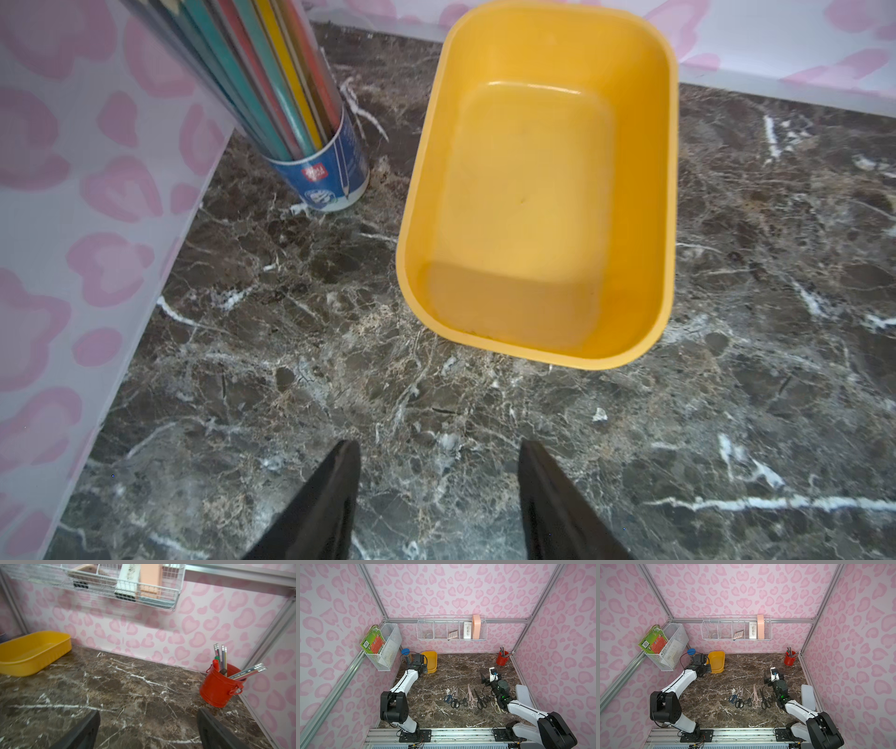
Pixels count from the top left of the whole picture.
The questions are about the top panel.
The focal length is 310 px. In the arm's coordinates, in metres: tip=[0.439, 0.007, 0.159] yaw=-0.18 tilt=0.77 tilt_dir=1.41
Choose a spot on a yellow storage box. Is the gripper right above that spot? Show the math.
Yellow storage box: at (533, 194)
Spot straight below the gripper: (441, 413)
Error right in the image ≈ 0.080 m
Error up in the image ≈ 0.165 m
Image right, in the arm's axes = (cos(yaw), sin(yaw)) = (cos(-0.18), sin(-0.18)) = (0.984, -0.179)
Image up, in the arm's axes = (-sin(yaw), cos(yaw)) = (0.179, 0.984)
Move = error right × image right + error up × image up = 0.080 × (0.984, -0.179) + 0.165 × (0.179, 0.984) = (0.108, 0.148) m
New position = tip + move = (0.439, 0.007) + (0.108, 0.148) = (0.547, 0.155) m
Distance to move = √(0.108² + 0.148²) = 0.183 m
Lined up (within 0.02 m)? 0.183 ≥ 0.02, so no
